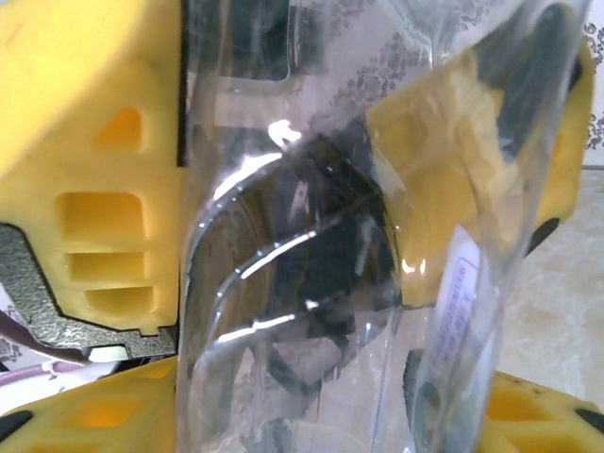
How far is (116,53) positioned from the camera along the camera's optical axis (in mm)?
34

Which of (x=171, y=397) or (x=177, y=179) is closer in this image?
(x=177, y=179)

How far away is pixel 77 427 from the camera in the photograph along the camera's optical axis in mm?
62

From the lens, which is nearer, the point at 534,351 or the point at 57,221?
the point at 57,221

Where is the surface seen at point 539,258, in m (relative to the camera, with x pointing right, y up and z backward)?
(0.360, -0.042, -0.558)

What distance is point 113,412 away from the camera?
68 millimetres

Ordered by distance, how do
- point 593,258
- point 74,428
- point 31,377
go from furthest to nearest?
point 593,258
point 31,377
point 74,428

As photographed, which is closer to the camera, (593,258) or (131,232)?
(131,232)

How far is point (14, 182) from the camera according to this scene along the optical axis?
0.134 feet

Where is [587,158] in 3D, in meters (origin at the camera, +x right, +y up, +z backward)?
(0.472, 0.120, -0.607)

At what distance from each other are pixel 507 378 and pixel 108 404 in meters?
0.079

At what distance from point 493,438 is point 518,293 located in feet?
1.856

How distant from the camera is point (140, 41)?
0.034m

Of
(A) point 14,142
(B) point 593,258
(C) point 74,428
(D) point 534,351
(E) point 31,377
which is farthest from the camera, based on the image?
(B) point 593,258

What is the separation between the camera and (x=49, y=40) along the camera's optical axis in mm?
38

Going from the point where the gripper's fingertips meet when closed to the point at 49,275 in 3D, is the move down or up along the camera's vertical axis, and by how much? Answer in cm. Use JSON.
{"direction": "up", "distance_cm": 2.9}

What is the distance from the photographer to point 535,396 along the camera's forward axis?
69 millimetres

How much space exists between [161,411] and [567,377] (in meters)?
0.493

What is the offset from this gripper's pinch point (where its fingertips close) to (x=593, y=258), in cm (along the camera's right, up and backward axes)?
(39.1, -0.2, -40.1)

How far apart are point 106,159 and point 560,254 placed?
2.084 ft

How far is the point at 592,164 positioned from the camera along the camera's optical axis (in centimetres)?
60.7

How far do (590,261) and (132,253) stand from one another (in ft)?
1.974

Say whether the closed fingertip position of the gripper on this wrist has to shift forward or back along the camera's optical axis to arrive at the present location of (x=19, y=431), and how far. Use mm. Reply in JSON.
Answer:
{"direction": "back", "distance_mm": 35}

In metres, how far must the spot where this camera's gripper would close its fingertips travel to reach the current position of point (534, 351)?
0.484

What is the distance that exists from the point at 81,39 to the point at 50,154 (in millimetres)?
12

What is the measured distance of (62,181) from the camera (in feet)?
0.137

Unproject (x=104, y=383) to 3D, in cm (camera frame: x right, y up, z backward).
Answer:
(-4.0, -3.1, -7.3)
